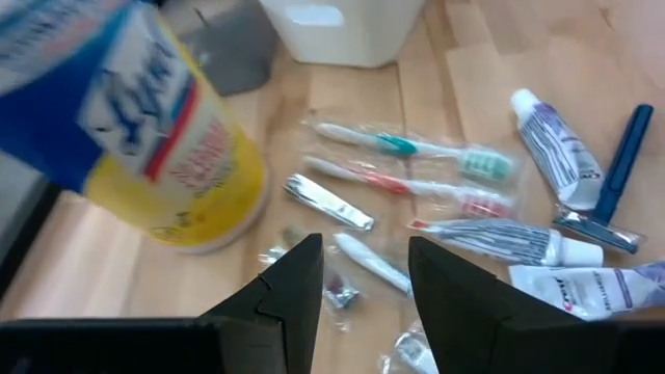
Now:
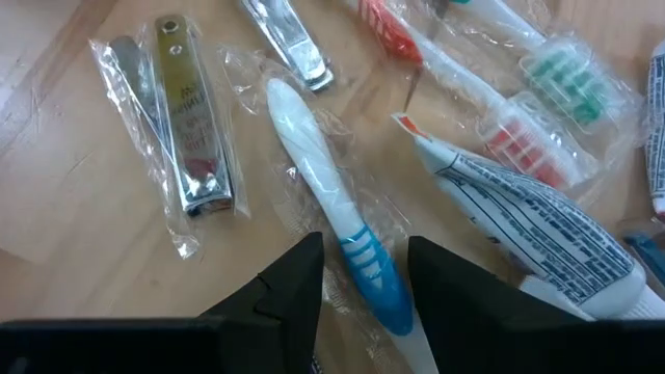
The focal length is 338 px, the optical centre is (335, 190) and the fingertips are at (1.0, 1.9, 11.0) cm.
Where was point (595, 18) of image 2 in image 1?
[481, 126]
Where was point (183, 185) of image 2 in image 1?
[334, 298]
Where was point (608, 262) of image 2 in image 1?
[538, 238]
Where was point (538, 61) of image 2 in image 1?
[463, 163]
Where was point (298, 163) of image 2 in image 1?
[362, 263]
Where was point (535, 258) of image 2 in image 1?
[506, 252]
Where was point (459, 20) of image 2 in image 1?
[417, 163]
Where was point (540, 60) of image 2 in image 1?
[463, 162]
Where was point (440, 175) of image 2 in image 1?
[442, 238]
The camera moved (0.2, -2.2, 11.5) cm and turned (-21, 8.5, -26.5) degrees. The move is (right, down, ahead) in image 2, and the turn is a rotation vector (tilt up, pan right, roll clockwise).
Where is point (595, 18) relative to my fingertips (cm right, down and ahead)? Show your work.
In image 1: (481, 126)
Lens distortion: small
Without the rotation = (481, 126) rotated by (21, -8.5, 26.5) degrees = (480, 64)
Parallax in x = 480 - 595 = -115 px
Pixels from centre = 480 - 335 = 145 px
Depth = (focal length * move right - pixels from centre * move ahead) / parallax = (338 * 0.2 - 145 * 11.5) / (-115) = (67.6 - 1667.5) / (-115) = -1599.9 / (-115) = 13.9 cm
Right of the camera: about 10.9 cm
Down from the camera: about -7.2 cm
Offset = (right, down, depth) - fingertips = (10.9, -7.2, 13.9) - (1.0, 1.9, 11.0) = (9.9, -9.1, 2.9) cm
Between the fingers? no
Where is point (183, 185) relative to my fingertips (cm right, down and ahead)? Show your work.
In image 1: (334, 298)
Lens distortion: small
Without the rotation = (334, 298) rotated by (21, -8.5, 26.5) degrees = (267, 153)
Parallax in x = 267 - 183 = 84 px
Pixels from centre = 267 - 335 = -68 px
Depth = (focal length * move right - pixels from centre * move ahead) / parallax = (338 * 0.2 - (-68) * 11.5) / 84 = (67.6 - (-782)) / 84 = 849.6 / 84 = 10.1 cm
Right of the camera = (x - centre x) * depth / focal length = (183 - 335) * 10.1 / 338 = -4.5 cm
Down from the camera = (y - centre y) * depth / focal length = (185 - 190) * 10.1 / 338 = -0.1 cm
Offset = (right, down, depth) - fingertips = (-4.5, -0.1, 10.1) - (1.0, 1.9, 11.0) = (-5.5, -2.0, -0.9) cm
Between the fingers? no
